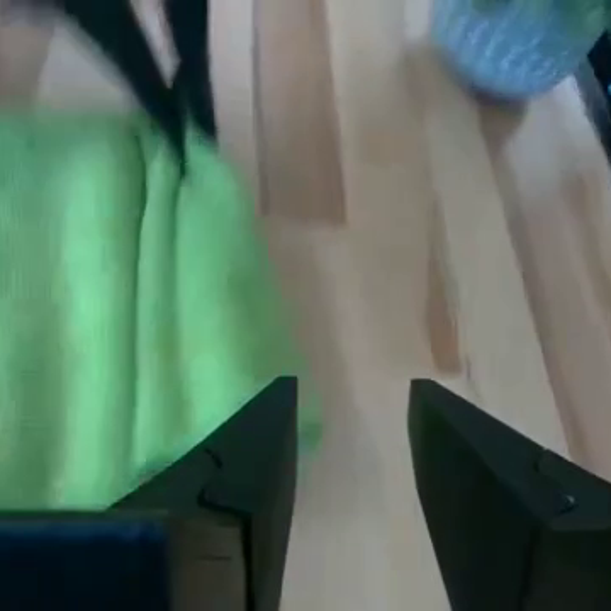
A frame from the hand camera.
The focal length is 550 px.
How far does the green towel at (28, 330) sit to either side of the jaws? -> left: 89 millimeters
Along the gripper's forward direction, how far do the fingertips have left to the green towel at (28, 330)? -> 42 millimeters
